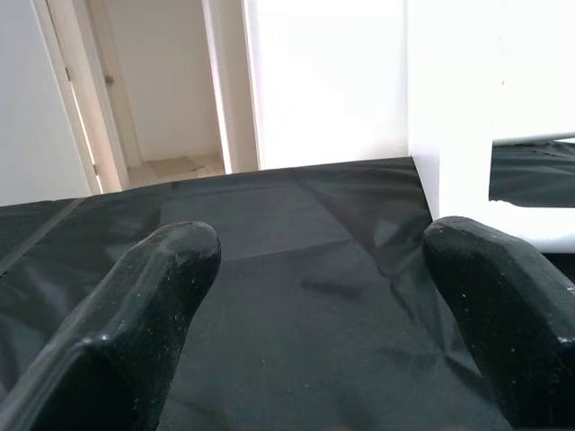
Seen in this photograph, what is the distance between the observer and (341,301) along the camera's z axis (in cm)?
27.2

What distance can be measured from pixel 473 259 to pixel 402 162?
56.2 cm

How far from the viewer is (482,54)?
0.901 feet

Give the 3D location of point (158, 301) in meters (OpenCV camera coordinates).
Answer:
(-0.024, 0.015, 0.066)

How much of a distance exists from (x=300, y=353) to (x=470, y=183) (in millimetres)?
206

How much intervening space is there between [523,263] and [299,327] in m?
0.197

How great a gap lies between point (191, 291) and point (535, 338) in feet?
0.219

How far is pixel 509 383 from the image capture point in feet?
0.226

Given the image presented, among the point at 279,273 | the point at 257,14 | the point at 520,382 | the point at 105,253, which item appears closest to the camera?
the point at 520,382

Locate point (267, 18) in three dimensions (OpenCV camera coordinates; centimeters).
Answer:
(-5.2, -42.2, 75.5)

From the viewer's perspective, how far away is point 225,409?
0.641 ft

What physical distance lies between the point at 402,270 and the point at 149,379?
268 millimetres

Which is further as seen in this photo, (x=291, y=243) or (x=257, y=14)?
(x=257, y=14)

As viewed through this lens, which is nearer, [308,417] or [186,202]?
[308,417]

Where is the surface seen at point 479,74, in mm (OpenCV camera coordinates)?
(145, -113, 281)

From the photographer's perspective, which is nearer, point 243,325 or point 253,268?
point 243,325

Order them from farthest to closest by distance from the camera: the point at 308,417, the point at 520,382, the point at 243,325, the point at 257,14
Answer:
1. the point at 257,14
2. the point at 243,325
3. the point at 308,417
4. the point at 520,382

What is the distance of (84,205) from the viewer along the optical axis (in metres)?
0.540

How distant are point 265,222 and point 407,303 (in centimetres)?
21.1

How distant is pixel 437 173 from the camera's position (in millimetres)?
334

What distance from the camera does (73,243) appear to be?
417mm

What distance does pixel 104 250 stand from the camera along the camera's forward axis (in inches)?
15.53

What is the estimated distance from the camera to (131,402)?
6.2 centimetres
